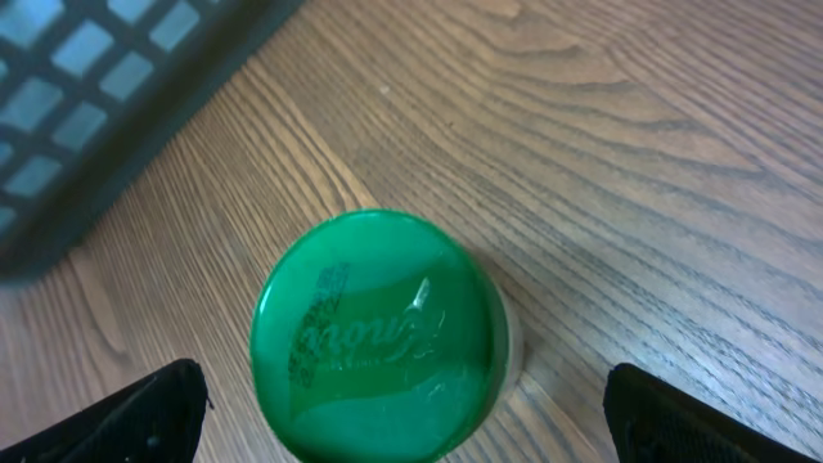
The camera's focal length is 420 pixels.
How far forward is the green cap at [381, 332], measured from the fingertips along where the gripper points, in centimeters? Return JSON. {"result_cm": 0.8}
